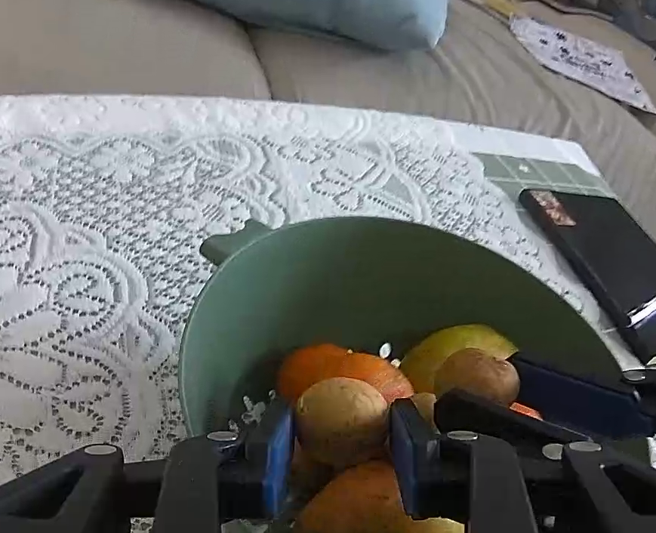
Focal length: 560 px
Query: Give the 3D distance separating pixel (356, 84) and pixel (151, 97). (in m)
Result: Between pixel (356, 84) and pixel (151, 97), the distance is 0.252 m.
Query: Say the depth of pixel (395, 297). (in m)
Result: Pixel (395, 297) sits 0.284 m from the camera.
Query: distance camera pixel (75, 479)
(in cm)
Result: From the viewpoint of this photo, pixel (75, 479) is 8.7 cm away.
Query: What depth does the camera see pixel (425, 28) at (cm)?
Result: The depth of pixel (425, 28) is 63.6 cm.
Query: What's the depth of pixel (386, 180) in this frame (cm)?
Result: The camera sees pixel (386, 180) at a depth of 46.8 cm.
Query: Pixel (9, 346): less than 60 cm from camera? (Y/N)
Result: Y
